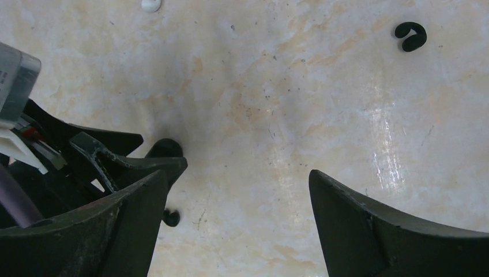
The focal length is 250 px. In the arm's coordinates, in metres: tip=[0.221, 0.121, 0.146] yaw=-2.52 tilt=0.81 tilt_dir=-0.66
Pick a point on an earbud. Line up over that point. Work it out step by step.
Earbud: at (413, 42)
Spot straight below the gripper: (275, 146)
Offset right in the picture: about 0.125 m
Offset up in the picture: about 0.100 m
Picture right, in the arm's axes = (cos(yaw), sin(yaw)) = (cos(-2.52), sin(-2.52)) = (-0.813, -0.582)
Picture up, in the arm's axes = (-sin(yaw), cos(yaw)) = (0.582, -0.813)
Move = offset right * picture right + offset up * picture up = 0.125 * (-0.813, -0.582) + 0.100 * (0.582, -0.813) = (-0.043, -0.154) m
Target = tip + move = (0.221, 0.121) + (-0.043, -0.154) = (0.178, -0.033) m
Length of the move = sqrt((-0.043)^2 + (-0.154)^2) = 0.160 m
Lined up before the move (within 0.02 m)? 0.160 >= 0.02, so no
